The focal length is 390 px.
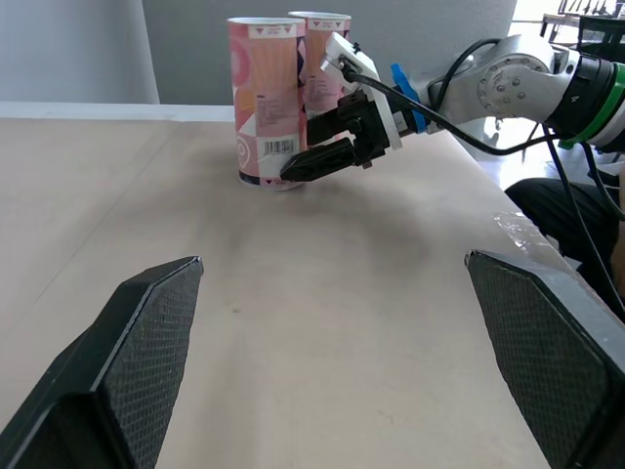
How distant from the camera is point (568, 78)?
302mm

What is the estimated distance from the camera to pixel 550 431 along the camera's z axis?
6.9cm

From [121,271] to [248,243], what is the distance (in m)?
0.094

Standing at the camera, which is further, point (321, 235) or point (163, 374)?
point (321, 235)

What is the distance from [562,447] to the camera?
2.59 inches

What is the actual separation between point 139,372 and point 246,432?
13.1 centimetres

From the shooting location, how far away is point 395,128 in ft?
1.126

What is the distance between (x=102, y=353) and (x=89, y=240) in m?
0.283

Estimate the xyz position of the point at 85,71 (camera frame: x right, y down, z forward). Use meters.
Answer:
(-0.522, -0.372, 0.869)

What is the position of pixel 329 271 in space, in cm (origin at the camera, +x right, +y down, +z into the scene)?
(1.2, 2.7, 28.3)

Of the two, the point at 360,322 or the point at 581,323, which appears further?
the point at 360,322

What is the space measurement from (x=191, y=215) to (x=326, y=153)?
0.449 ft

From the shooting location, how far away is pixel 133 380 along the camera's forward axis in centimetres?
6.4

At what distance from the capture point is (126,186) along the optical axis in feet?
1.262

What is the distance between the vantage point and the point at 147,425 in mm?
69

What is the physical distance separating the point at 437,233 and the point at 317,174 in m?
0.125

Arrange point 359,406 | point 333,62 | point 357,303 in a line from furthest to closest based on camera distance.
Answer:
1. point 333,62
2. point 357,303
3. point 359,406

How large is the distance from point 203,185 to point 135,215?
7.8 centimetres

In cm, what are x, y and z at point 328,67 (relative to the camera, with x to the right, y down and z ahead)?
(1.3, -14.7, 33.7)

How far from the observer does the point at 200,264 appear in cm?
10.3

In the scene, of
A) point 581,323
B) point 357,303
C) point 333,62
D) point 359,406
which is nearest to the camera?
point 581,323

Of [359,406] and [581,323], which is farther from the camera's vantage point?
[359,406]

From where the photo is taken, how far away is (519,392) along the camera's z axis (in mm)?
79
